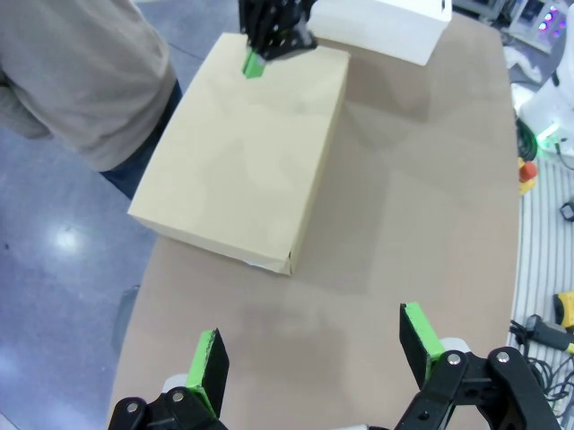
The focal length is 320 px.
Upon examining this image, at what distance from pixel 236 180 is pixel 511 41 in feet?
8.592

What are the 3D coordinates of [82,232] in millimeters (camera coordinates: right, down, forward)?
(-1084, 2, 1423)

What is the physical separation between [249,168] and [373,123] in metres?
0.280

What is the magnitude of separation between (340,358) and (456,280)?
22.0 cm

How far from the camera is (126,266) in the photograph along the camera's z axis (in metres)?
1.368

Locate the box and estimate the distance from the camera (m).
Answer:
(247, 152), 0.398 m

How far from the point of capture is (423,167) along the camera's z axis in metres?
0.524

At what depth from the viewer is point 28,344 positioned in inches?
49.76

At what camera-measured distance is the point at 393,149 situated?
1.755ft

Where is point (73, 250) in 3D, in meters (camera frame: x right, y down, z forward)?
(-1.131, 0.094, 1.399)

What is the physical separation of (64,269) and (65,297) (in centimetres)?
14.9

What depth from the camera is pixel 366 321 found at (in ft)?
1.490

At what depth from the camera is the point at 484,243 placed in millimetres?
484

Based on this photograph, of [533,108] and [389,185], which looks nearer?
[389,185]

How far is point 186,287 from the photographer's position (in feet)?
1.546

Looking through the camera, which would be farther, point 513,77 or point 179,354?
point 513,77

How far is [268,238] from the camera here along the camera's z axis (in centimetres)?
36.6

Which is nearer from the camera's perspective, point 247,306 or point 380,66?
point 247,306
